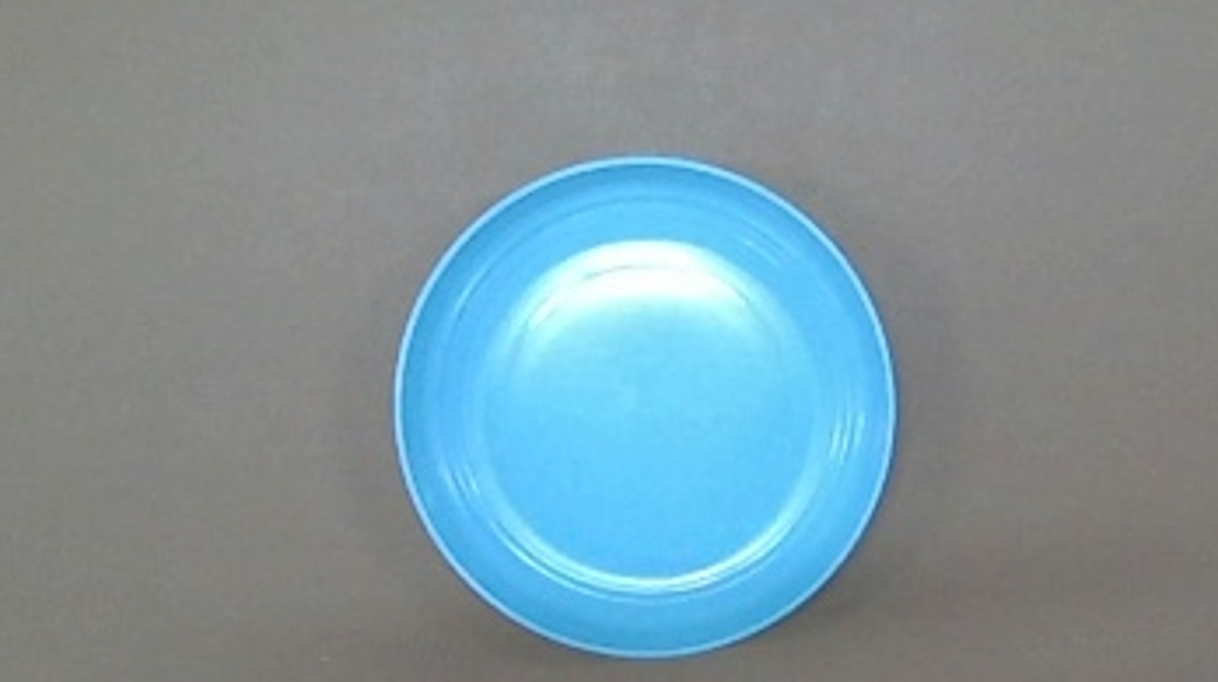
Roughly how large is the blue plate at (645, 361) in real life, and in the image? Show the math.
True span ≈ 19.9 cm
Edge pixels: (397, 407), (894, 407)
Span in the image = 894 − 397 = 497 px
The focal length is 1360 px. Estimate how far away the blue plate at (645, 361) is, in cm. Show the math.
Distance from the camera = focal length × true span / span in the image = 1360 × 19.9 / 497 = 54.5 cm
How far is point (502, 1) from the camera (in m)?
0.535
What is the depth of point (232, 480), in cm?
56.6
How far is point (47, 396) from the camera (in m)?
0.560
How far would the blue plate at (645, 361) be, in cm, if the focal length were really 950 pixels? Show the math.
Distance from the camera = focal length × true span / span in the image = 950 × 19.9 / 497 = 38.0 cm
